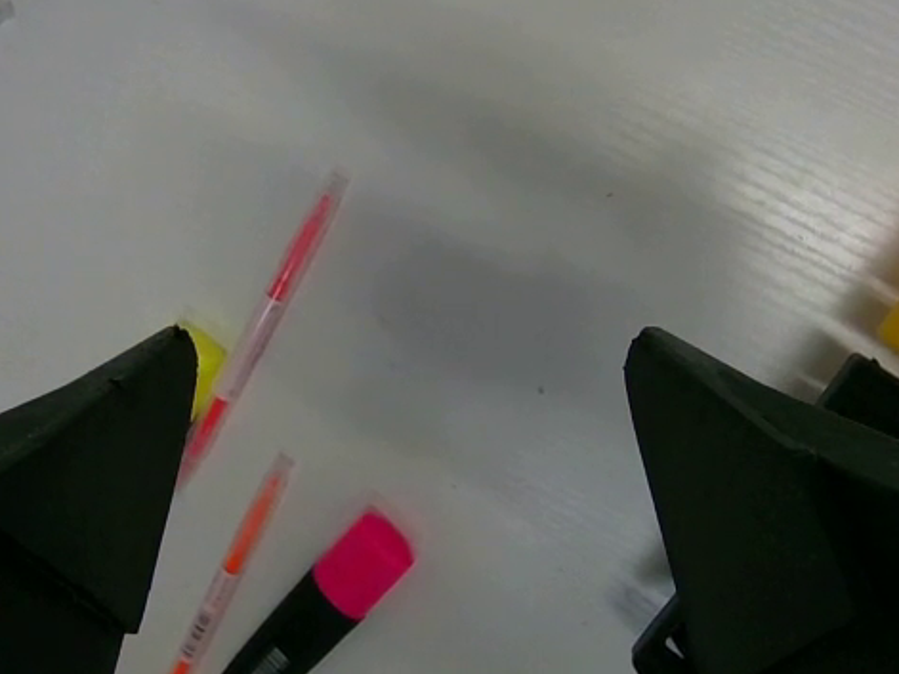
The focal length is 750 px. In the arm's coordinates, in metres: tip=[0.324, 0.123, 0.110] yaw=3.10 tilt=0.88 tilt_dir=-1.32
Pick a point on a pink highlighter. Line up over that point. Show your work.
Pink highlighter: pixel (325, 598)
Spot straight below the gripper: (529, 285)
Offset right in the image ≈ -0.075 m
Offset up in the image ≈ -0.120 m
Image right, in the arm's axes = (cos(yaw), sin(yaw)) = (cos(3.10), sin(3.10)) = (-0.999, 0.042)
Image up, in the arm's axes = (-sin(yaw), cos(yaw)) = (-0.042, -0.999)
Move = offset right × image right + offset up × image up = -0.075 × (-0.999, 0.042) + (-0.120) × (-0.042, -0.999) = (0.080, 0.117) m
New position = tip + move = (0.324, 0.123) + (0.080, 0.117) = (0.404, 0.240) m
Distance to move = √(0.080² + 0.117²) = 0.142 m
Lined up before the move (within 0.02 m)? 0.142 ≥ 0.02, so no
